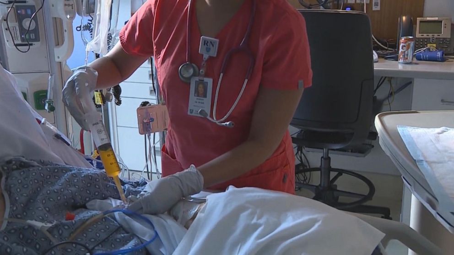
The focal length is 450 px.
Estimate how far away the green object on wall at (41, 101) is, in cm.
171.4
